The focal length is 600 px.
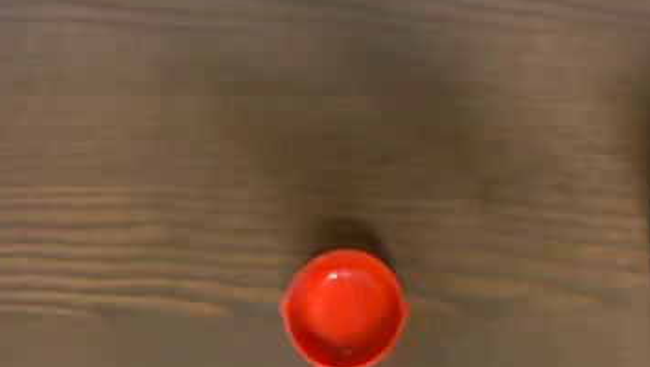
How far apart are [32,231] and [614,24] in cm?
40.2

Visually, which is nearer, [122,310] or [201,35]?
[122,310]

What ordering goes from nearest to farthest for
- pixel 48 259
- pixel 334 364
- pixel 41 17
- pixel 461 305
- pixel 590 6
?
1. pixel 334 364
2. pixel 461 305
3. pixel 48 259
4. pixel 590 6
5. pixel 41 17

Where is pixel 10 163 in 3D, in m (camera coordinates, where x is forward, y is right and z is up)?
(0.407, -0.190, 0.011)

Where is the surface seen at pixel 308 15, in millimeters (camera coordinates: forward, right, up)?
(426, -9, 114)

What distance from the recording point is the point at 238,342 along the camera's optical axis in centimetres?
35.3

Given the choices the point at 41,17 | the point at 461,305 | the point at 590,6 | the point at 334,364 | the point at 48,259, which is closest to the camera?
the point at 334,364

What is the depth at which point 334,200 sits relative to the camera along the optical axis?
1.238 feet

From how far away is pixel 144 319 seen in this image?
1.191 feet

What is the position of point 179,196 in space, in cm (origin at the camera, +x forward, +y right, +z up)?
(38.8, -8.7, -0.9)

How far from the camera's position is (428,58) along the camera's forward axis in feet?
1.332

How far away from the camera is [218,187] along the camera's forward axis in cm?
38.8

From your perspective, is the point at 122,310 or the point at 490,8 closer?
the point at 122,310

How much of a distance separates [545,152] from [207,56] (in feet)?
0.763

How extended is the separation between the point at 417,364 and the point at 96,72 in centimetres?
27.9

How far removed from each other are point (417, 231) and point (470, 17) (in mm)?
160

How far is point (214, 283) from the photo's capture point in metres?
0.367

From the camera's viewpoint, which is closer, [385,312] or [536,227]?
[385,312]

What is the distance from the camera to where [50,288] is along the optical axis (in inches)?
14.79

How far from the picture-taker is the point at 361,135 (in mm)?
391

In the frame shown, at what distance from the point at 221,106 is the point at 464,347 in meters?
0.217

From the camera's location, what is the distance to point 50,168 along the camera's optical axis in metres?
0.403

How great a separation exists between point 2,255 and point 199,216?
115mm
